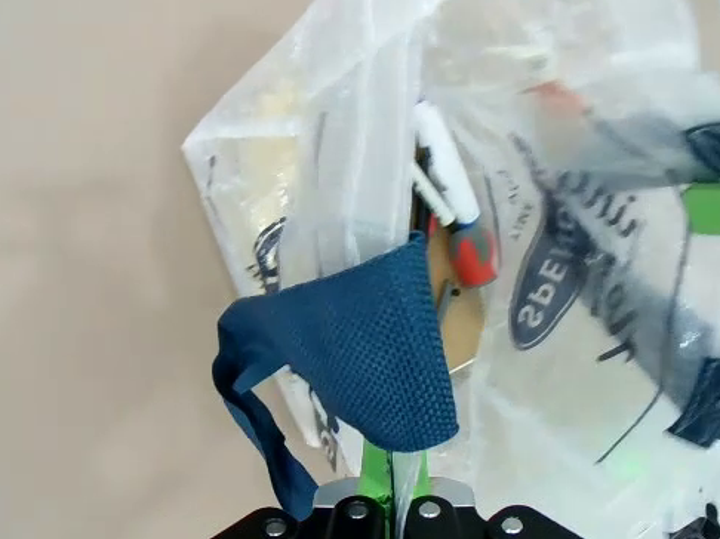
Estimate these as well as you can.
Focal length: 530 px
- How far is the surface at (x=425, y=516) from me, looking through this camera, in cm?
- About 9.9 cm
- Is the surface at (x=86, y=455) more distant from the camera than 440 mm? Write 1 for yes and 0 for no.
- 0
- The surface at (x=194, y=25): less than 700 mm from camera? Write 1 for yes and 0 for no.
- 1
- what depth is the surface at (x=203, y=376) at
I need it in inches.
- About 14.4 in
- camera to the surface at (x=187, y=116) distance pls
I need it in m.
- About 0.347 m
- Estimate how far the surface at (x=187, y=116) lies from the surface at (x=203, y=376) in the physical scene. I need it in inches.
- About 7.2 in
